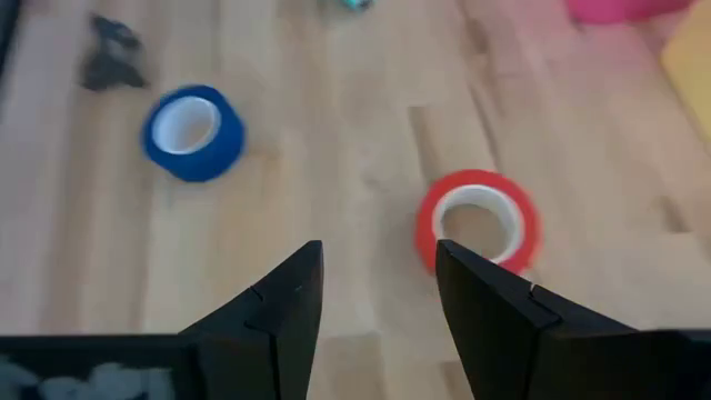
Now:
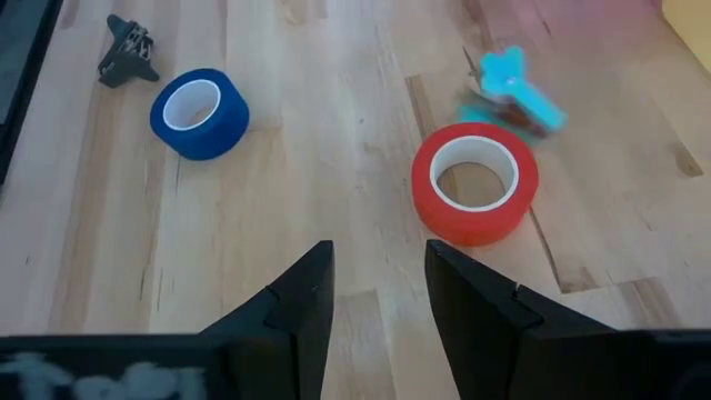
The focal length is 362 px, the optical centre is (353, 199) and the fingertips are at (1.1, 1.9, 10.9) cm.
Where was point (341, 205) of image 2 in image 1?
[341, 239]
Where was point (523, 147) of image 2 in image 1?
[527, 200]
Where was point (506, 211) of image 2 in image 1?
[508, 265]
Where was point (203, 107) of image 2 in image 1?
[197, 129]
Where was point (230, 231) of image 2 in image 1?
[226, 260]
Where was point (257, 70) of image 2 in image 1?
[255, 86]
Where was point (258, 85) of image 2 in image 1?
[255, 102]
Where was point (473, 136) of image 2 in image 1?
[480, 185]
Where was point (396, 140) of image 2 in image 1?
[397, 175]
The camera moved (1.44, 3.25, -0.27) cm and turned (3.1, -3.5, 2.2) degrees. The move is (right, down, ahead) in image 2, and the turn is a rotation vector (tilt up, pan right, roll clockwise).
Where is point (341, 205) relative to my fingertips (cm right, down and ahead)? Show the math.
In image 1: (341, 239)
Lens distortion: small
Without the rotation = (341, 239) rotated by (-3.1, 3.5, -2.2) degrees = (365, 259)
Parallax in y = 259 - 205 = 54 px
Pixels from centre = 259 - 199 = 60 px
Depth = (focal length * move down - pixels from centre * move ahead) / parallax = (362 * 3.25 - 60 * (-0.27)) / 54 = (1176.5 - (-16.2)) / 54 = 1192.7 / 54 = 22.1 cm
Right of the camera = (x - centre x) * depth / focal length = (341 - 353) * 22.1 / 362 = -0.7 cm
Down from the camera = (y - centre y) * depth / focal length = (205 - 199) * 22.1 / 362 = 0.4 cm
Offset = (right, down, depth) - fingertips = (-0.7, 0.4, 22.1) - (1.1, 1.9, 10.9) = (-1.8, -1.5, 11.2) cm
Between the fingers? no
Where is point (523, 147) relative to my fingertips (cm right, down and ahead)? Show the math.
In image 1: (527, 200)
Lens distortion: small
Without the rotation = (527, 200) rotated by (-3.1, 3.5, -2.2) degrees = (556, 213)
Parallax in y = 213 - 147 = 66 px
Pixels from centre = 213 - 199 = 14 px
Depth = (focal length * move down - pixels from centre * move ahead) / parallax = (362 * 3.25 - 14 * (-0.27)) / 66 = (1176.5 - (-3.78)) / 66 = 1180.28 / 66 = 17.9 cm
Right of the camera = (x - centre x) * depth / focal length = (523 - 353) * 17.9 / 362 = 8.4 cm
Down from the camera = (y - centre y) * depth / focal length = (147 - 199) * 17.9 / 362 = -2.6 cm
Offset = (right, down, depth) - fingertips = (8.4, -2.6, 17.9) - (1.1, 1.9, 10.9) = (7.3, -4.5, 7.0) cm
Between the fingers? no
